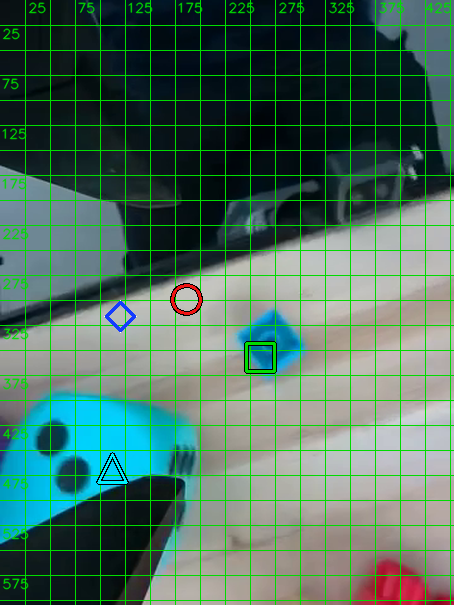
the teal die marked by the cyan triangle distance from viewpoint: 18.6 centimetres.
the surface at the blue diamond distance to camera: 31.1 centimetres.
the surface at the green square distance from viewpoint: 26.0 centimetres.
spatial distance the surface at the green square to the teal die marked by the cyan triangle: 11.2 centimetres.
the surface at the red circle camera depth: 30.8 centimetres.
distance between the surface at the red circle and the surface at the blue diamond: 5.2 centimetres.
